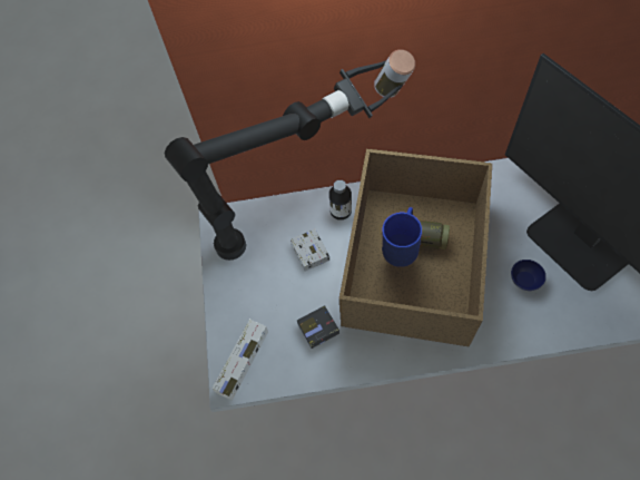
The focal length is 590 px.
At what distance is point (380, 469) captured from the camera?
2031 millimetres

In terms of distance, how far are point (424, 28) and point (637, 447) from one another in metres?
1.56

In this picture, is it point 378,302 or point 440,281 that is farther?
point 440,281

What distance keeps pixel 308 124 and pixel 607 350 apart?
5.039 feet

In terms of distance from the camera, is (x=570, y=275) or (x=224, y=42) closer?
(x=570, y=275)

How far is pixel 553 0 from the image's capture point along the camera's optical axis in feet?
5.27

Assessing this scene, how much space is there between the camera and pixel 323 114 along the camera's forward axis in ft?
4.42

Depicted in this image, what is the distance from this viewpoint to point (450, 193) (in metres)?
1.52

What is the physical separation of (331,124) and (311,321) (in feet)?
2.55

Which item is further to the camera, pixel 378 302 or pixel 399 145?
pixel 399 145

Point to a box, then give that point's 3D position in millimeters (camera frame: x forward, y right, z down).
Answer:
(317, 326), at (1377, -5, 203)

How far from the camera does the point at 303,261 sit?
4.801 feet

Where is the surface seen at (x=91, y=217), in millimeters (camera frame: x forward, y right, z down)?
(2594, -1011, -99)

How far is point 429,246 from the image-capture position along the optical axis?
1.45 meters

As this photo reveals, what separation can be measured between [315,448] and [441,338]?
93.7 cm

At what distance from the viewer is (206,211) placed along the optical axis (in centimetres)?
132.3

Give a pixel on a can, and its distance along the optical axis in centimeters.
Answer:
(394, 71), 137.4 centimeters

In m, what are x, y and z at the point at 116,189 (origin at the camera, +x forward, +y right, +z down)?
(2.658, -0.924, -0.227)

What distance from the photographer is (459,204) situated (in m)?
1.54
